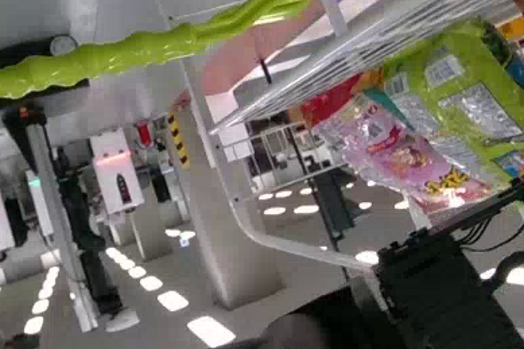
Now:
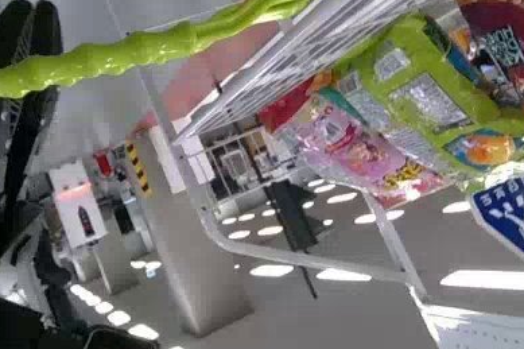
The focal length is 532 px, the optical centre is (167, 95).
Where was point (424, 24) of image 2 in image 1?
[484, 33]
